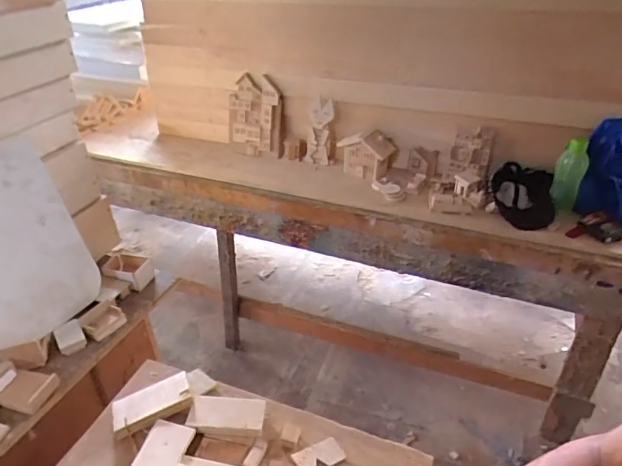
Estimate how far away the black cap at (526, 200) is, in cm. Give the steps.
Edge pixels: (517, 162), (517, 229)
Actual size ≈ 18.7 cm
Size in pixels = 229 - 162 = 67 px
Focal length ≈ 480 px
Depth = focal length × actual size / size in pixels = 480 × 18.7 / 67 = 134.0 cm
